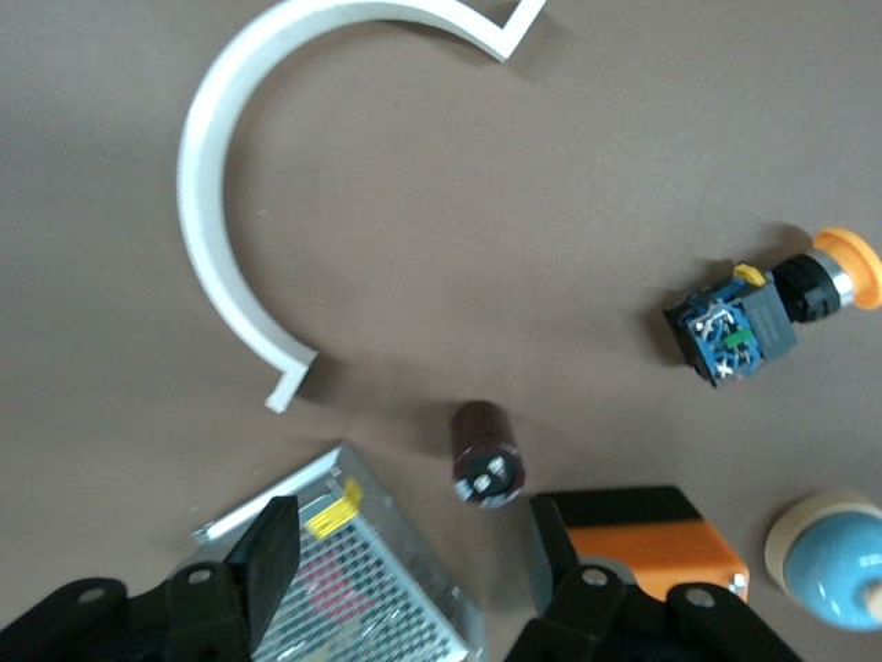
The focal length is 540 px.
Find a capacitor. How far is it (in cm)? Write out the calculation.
Location: (488, 462)
Edges: (454, 456), (520, 452)
Span in pixels = √((520 - 454)² + (456 - 452)²) = 66 px
True span ≈ 2.6 cm
Depth = focal length × true span / span in pixels = 540 × 2.6 / 66 = 21.3 cm
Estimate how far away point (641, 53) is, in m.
0.215
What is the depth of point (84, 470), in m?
0.260
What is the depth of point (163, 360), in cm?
24.6
